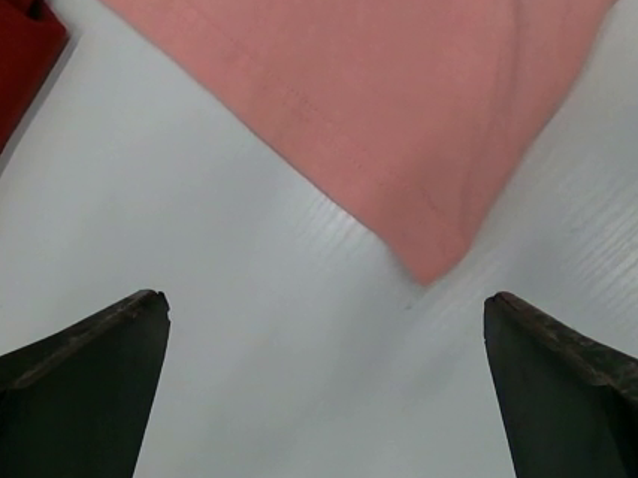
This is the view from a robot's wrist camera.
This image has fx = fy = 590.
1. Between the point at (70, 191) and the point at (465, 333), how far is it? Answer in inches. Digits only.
8
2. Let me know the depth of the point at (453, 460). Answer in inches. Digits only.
10
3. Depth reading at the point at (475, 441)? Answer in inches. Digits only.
10
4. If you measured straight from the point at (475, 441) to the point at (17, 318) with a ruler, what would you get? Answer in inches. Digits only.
10
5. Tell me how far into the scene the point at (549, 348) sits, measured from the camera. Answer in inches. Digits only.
4
